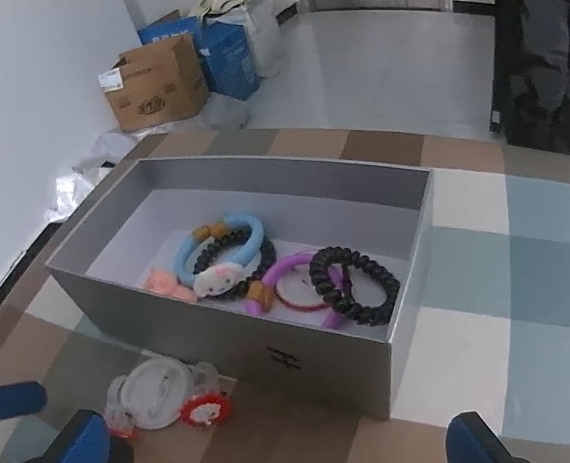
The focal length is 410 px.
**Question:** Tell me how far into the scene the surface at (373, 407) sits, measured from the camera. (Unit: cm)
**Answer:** About 15.3 centimetres from the camera.

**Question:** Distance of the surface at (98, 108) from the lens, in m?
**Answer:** Looks like 1.151 metres.

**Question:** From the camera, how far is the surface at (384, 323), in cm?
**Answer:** Somewhere near 18.0 centimetres.

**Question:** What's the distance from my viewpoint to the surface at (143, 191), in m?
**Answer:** Depth: 0.259 metres.

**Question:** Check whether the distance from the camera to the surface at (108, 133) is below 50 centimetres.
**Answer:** Nope

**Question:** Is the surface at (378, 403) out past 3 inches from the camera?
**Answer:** Yep

